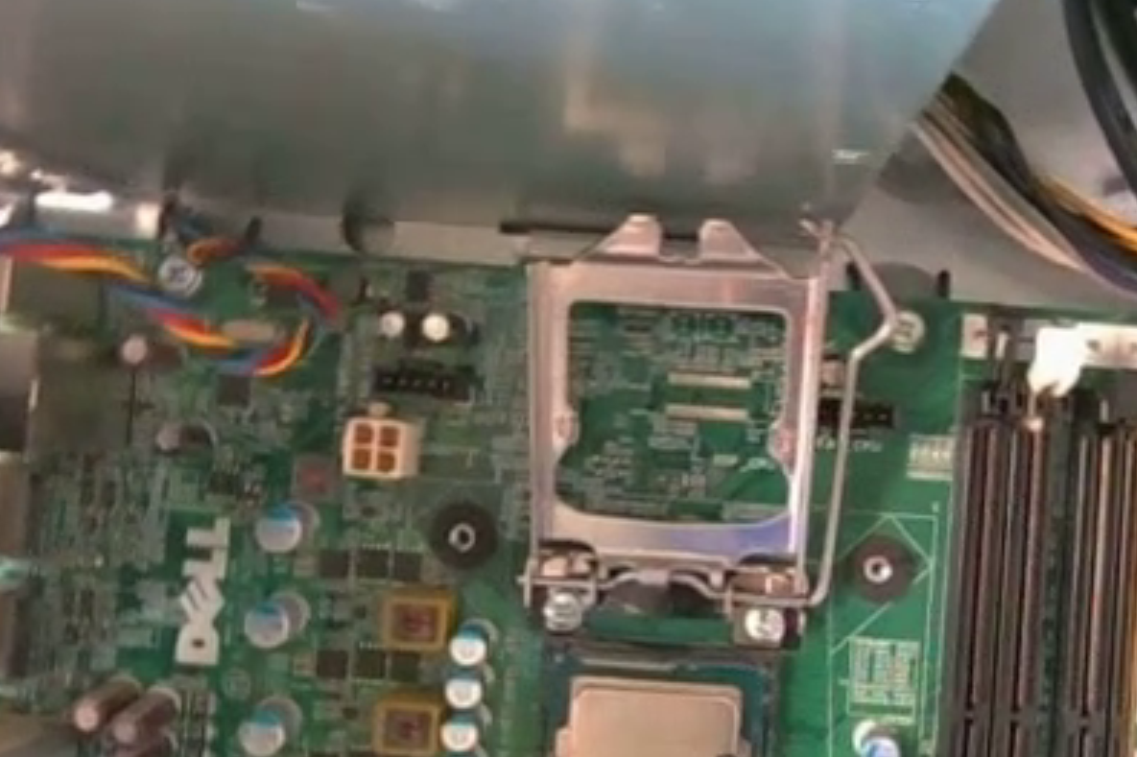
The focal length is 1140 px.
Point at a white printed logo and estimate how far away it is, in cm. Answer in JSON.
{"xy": [208, 545], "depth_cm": 20.8}
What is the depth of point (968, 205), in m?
0.22
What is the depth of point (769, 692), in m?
0.20
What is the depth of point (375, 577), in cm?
20.8
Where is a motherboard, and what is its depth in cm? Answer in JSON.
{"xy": [343, 746], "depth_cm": 20.7}
